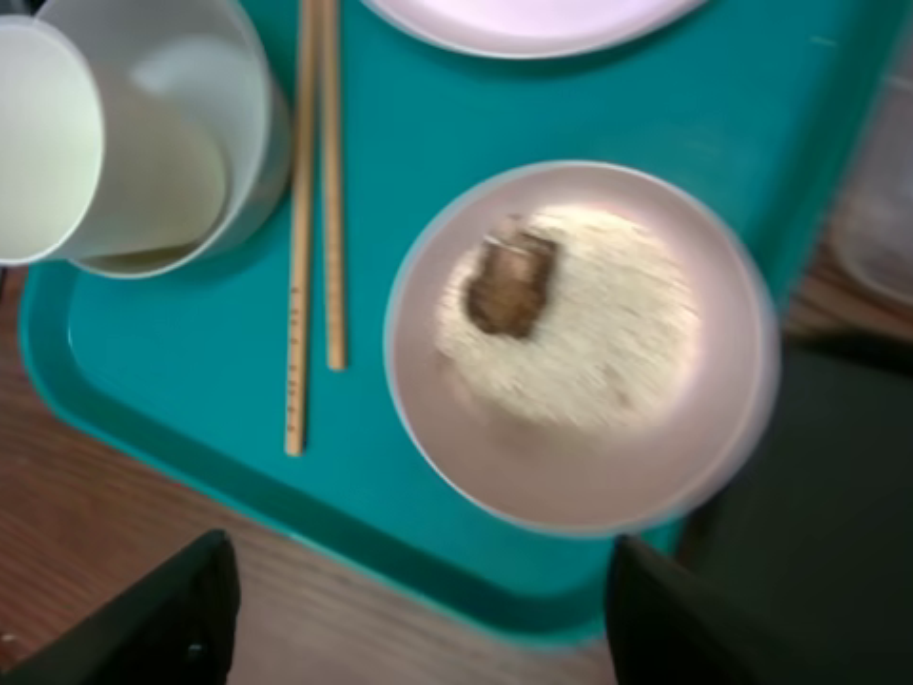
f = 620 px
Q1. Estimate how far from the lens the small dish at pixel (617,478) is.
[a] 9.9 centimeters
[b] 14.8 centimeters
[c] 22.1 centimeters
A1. c

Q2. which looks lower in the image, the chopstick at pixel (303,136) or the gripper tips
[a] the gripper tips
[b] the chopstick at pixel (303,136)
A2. a

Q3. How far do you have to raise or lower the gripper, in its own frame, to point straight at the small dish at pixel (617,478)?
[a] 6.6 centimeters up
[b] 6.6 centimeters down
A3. b

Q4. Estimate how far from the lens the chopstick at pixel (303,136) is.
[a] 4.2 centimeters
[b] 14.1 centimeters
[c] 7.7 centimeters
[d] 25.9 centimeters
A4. d

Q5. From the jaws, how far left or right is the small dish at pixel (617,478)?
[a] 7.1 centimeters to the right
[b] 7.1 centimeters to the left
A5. a

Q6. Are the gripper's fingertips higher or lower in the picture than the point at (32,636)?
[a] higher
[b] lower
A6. a

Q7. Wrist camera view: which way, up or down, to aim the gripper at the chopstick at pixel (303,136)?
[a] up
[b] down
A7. a

